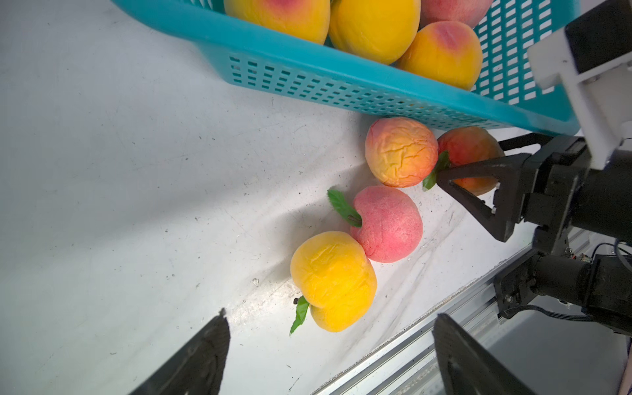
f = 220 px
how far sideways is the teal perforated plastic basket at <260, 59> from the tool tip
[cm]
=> Probably 3.4cm to the left.
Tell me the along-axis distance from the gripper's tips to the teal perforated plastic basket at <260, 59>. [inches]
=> 3.0in more.
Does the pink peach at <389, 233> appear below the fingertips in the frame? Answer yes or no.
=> No.
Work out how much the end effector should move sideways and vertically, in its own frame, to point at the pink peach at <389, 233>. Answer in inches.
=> Shift 2.3in to the right and 1.1in down.
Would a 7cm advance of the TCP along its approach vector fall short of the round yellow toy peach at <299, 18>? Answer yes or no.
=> Yes
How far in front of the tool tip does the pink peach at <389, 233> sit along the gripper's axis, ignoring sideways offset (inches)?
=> Close to 3.9in.
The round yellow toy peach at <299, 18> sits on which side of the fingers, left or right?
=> Left!
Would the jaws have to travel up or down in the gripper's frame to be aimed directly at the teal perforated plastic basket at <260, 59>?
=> It's up.
